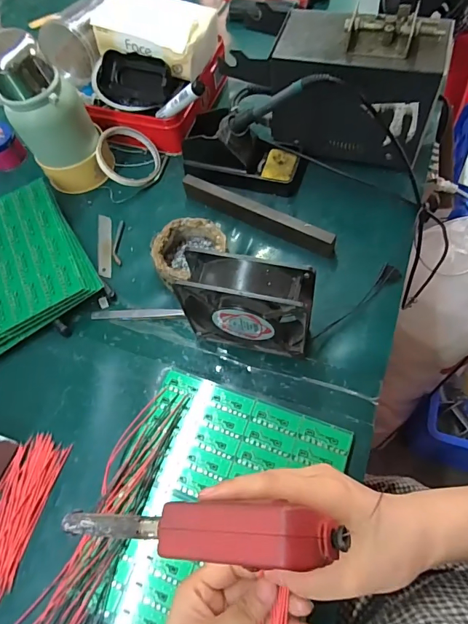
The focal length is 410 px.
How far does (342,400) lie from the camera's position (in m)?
0.406

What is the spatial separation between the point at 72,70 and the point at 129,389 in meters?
0.505

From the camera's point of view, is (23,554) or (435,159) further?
(435,159)

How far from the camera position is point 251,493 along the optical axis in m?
0.236

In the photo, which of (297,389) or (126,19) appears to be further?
(126,19)

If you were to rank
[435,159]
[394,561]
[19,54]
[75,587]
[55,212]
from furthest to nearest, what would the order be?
[435,159], [55,212], [19,54], [75,587], [394,561]

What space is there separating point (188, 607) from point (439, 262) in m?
0.575

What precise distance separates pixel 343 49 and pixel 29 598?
60.7cm

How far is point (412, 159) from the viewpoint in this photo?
1.613 ft

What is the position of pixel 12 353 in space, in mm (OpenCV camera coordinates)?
(-250, 47, 467)

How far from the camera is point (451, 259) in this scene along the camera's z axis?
0.648m

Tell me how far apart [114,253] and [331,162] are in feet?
1.015

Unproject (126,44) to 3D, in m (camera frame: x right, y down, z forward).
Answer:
(-0.139, -0.345, 0.521)

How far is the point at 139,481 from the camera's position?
38.0 centimetres

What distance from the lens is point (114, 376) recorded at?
0.443 metres

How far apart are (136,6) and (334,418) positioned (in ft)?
1.837

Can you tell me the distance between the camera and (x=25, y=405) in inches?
17.33

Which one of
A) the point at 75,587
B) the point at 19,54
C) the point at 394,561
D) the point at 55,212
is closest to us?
the point at 394,561

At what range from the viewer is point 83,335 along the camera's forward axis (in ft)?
1.536

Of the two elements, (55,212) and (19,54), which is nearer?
(19,54)

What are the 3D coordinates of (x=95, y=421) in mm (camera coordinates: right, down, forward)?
(-143, 113, 427)

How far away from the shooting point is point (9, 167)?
23.49 inches

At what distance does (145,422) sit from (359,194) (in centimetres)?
37.8
